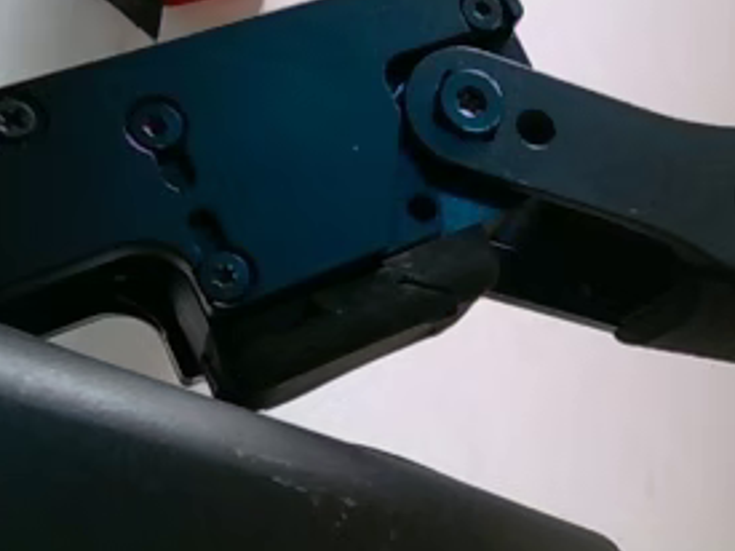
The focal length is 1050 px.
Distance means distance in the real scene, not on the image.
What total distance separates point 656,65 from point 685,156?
0.436m

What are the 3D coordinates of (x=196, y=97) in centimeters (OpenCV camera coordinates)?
(-1.4, -1.5, 9.1)

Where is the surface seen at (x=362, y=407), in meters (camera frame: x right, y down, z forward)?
(-0.001, 0.038, 0.307)

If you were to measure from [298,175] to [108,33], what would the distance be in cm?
16.8

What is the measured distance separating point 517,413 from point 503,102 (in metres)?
0.291

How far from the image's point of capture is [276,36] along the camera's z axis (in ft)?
0.307

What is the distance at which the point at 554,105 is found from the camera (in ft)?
0.308

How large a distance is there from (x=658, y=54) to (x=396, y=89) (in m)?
0.447

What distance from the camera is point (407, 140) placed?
0.092 meters

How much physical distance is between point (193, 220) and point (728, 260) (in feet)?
0.151

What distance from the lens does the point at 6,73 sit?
22.5 centimetres

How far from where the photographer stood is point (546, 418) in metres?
0.391

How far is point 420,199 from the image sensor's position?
0.093 meters

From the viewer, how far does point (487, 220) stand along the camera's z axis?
9.2 centimetres

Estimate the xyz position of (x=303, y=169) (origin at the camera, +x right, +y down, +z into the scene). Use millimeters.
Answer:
(-5, -9, 91)

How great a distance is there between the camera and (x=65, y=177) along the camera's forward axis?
0.285 ft

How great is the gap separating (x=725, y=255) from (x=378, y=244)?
0.031 meters

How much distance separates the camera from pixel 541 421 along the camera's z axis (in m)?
0.387
